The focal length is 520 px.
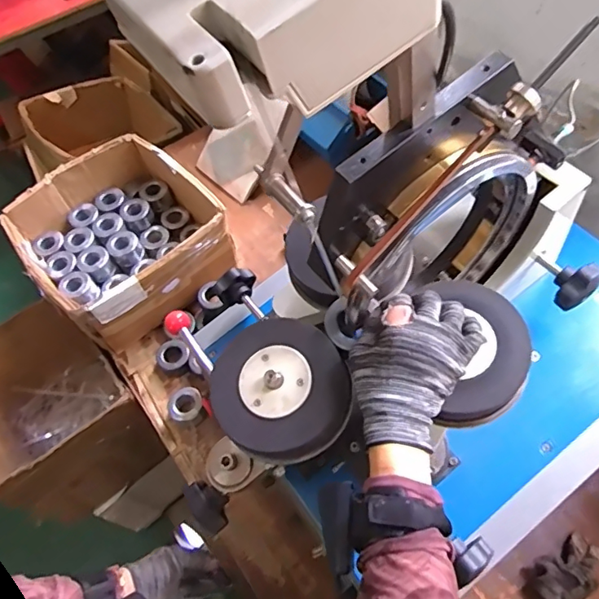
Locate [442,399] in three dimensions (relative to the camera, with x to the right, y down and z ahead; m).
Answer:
(0.125, 0.088, 0.449)

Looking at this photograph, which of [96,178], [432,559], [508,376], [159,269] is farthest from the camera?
[96,178]

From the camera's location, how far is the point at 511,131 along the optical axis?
0.400 metres

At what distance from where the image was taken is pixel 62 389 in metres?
1.233

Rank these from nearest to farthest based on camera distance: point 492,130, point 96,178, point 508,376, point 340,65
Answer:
point 340,65 → point 492,130 → point 508,376 → point 96,178

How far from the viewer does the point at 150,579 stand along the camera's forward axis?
1.887 feet

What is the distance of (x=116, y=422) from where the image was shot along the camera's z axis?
95.7cm

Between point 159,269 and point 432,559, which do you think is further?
point 159,269

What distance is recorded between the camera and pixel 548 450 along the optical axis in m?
0.631

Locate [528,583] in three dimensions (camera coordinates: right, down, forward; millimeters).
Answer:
(329, 407, 736)

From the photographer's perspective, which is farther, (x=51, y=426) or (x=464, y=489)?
(x=51, y=426)

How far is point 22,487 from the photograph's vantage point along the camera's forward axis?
0.920m

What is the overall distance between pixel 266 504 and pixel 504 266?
1.724 feet

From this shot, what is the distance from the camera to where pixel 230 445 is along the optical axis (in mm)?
584

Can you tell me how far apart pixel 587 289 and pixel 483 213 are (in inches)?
5.76

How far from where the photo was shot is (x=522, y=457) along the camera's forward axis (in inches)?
24.92

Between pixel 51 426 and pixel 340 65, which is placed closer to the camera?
pixel 340 65

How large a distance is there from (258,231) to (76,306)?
422 mm

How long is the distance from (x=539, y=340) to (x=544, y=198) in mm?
222

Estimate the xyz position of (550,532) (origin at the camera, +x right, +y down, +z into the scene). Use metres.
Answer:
(0.381, 0.354, 0.778)

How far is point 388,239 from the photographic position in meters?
0.430

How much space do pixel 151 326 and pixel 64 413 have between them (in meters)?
0.372

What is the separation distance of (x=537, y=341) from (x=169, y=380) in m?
0.620
